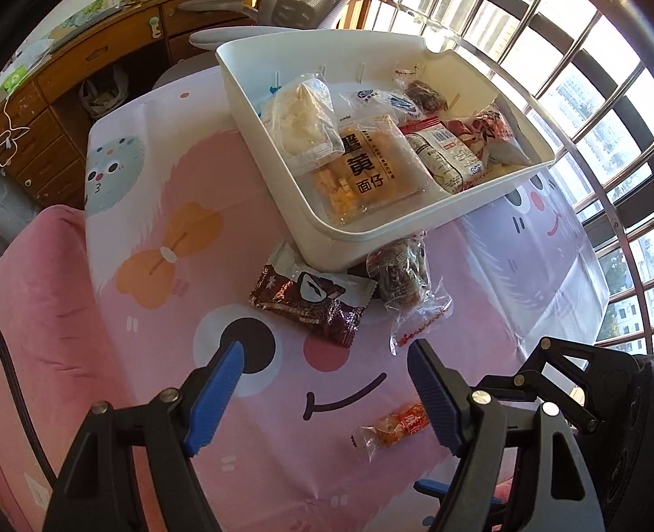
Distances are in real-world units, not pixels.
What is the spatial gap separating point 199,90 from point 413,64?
0.31 m

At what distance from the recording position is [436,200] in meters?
0.18

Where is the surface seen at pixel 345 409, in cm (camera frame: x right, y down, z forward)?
(1.4, 10.5, 17.5)

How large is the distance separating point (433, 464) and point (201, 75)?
53.8cm

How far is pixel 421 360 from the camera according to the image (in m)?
0.10

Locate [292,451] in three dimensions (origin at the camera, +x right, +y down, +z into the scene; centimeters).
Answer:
(-2.5, 13.6, 15.8)

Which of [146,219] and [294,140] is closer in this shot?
[294,140]

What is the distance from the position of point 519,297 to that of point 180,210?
1.149 ft

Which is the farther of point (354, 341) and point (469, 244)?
point (469, 244)

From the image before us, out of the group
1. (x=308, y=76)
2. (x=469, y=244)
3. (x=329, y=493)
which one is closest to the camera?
(x=329, y=493)

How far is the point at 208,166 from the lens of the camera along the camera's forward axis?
226 millimetres

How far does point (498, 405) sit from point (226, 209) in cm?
22.7

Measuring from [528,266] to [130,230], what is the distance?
0.42 m

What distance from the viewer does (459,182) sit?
0.19 metres

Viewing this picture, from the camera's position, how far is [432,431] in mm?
175

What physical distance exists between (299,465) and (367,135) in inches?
10.11

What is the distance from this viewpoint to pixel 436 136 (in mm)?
210

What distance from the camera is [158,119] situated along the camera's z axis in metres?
0.24

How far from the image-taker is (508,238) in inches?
10.00

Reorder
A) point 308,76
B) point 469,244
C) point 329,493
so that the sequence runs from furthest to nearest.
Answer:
1. point 469,244
2. point 308,76
3. point 329,493

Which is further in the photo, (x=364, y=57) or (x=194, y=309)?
(x=364, y=57)

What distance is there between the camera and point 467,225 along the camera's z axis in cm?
24.7

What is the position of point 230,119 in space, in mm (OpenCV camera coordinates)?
(-107, -165, 251)
